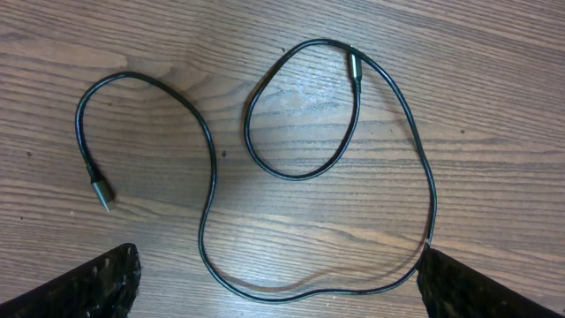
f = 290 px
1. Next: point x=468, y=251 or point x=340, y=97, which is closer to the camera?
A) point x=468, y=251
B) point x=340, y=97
B)
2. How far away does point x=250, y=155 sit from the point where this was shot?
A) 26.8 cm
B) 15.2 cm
A)
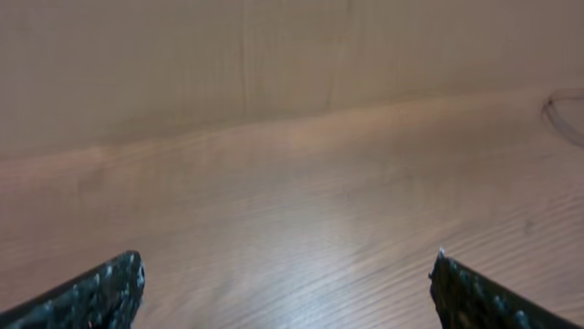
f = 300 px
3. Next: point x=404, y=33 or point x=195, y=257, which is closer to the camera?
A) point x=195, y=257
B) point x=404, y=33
A)
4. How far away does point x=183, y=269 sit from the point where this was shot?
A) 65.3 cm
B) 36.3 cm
B)
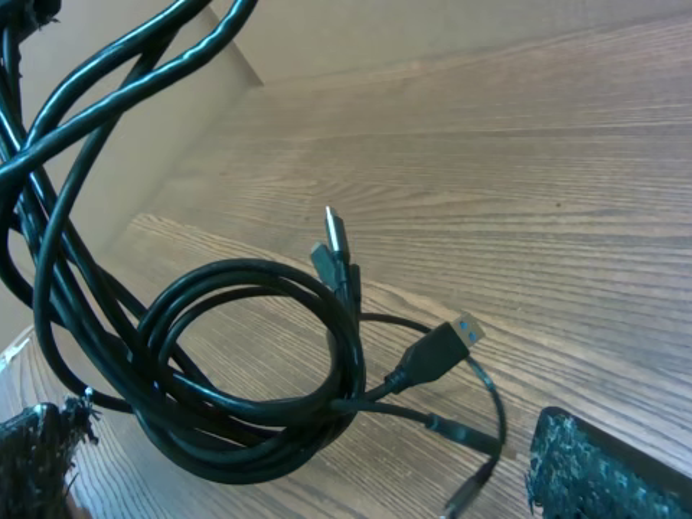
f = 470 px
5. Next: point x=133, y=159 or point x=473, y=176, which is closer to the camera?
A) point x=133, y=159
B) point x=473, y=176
B)
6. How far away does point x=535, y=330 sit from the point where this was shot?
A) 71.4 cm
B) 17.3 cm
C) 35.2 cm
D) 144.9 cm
C)
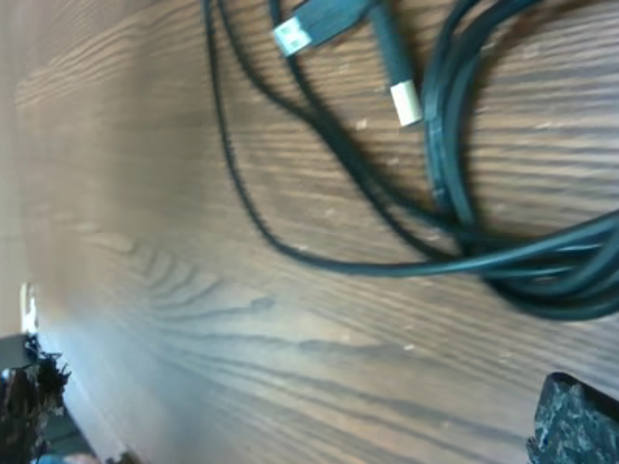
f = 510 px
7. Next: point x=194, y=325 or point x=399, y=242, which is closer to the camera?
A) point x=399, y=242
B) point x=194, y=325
A)
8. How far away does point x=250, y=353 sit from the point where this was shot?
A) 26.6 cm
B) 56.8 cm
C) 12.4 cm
A)
